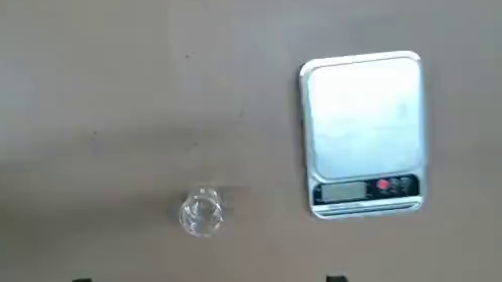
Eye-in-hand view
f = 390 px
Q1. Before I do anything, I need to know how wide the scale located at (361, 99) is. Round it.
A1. Around 0.15 m, I'd say.

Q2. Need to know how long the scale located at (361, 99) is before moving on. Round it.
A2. Approximately 0.21 m.

